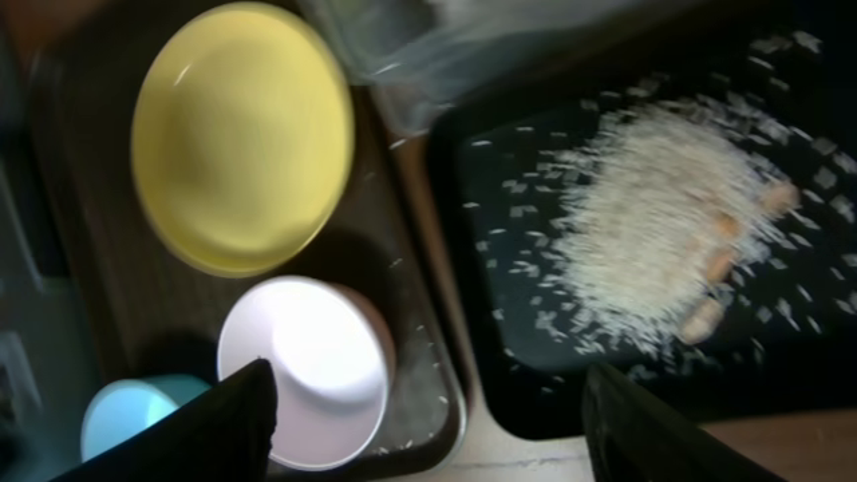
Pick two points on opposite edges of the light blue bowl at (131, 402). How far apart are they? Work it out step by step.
True size ≈ 8.5 cm
Edges: (82, 431), (186, 375)
Apparent size = √((186 - 82)² + (431 - 375)²) = 118 px
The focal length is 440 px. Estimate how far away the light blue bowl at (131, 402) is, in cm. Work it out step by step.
Distance from the camera = focal length · true size / apparent size = 440 · 8.5 / 118 = 31.7 cm
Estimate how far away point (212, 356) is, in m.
0.343
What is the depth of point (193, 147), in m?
0.332
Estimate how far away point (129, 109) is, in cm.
35.2
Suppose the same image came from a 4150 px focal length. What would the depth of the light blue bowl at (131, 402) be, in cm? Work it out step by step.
Distance from the camera = focal length · true size / apparent size = 4150 · 8.5 / 118 = 298.9 cm
